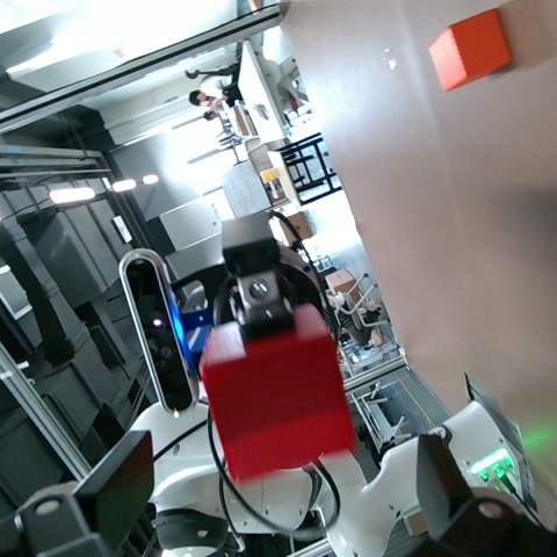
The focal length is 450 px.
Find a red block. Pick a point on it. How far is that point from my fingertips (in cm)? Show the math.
Where the fingertips would meet: at (290, 443), depth ≈ 16.4 cm
Red block: at (472, 49), depth ≈ 41.0 cm
Forward = object depth − fingertip depth = 41.0 − 16.4 = 24.6 cm
Right of the fingertips ≈ 15.2 cm
Down from the fingertips ≈ -27.3 cm
Distance = √(forward² + right² + down²) = √(24.6² + 15.2² + (-27.3)²) = 39.8 cm
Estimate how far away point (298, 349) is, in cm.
12.6
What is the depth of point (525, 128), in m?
0.433
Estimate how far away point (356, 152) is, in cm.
105.7
